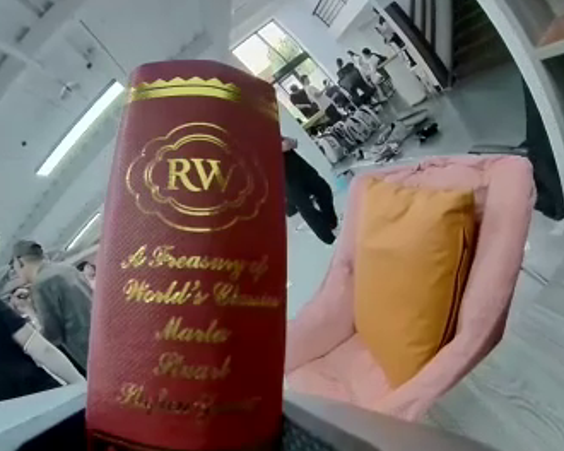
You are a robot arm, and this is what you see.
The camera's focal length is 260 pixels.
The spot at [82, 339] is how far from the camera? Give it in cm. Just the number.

92.5

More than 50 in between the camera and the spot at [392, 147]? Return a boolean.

true

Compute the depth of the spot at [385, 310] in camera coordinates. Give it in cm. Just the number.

66.4

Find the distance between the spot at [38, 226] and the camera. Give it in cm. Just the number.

278.3

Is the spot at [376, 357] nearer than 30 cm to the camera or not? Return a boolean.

false

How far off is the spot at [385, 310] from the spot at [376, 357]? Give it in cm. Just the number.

20.7

